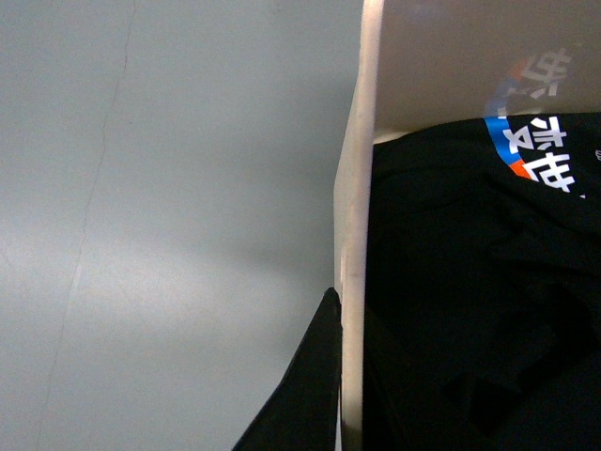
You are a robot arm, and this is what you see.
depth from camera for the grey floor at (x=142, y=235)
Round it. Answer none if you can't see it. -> The grey floor at (x=142, y=235) has a depth from the camera of 13 inches.
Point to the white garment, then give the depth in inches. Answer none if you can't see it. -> none
